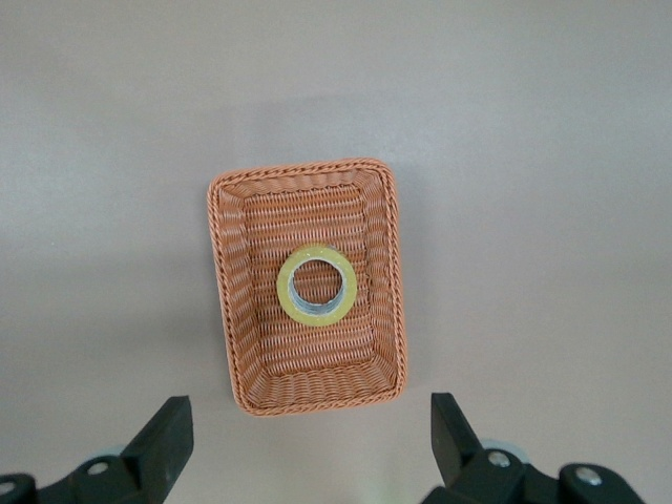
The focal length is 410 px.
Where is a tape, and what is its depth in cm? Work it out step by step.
Pixel: (311, 314)
Edges: (316, 244), (316, 326)
Size in pixels = 326 - 244 = 82 px
Actual size ≈ 11.5 cm
Distance = focal length · actual size / size in pixels = 410 · 11.5 / 82 = 57.5 cm
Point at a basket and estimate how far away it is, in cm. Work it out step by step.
Pixel: (290, 366)
Edges: (298, 165), (322, 408)
Size in pixels = √((322 - 298)² + (408 - 165)²) = 244 px
Actual size ≈ 33.2 cm
Distance = focal length · actual size / size in pixels = 410 · 33.2 / 244 = 55.8 cm
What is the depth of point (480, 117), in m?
0.570
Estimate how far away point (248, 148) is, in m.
0.563
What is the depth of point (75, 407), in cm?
60.3
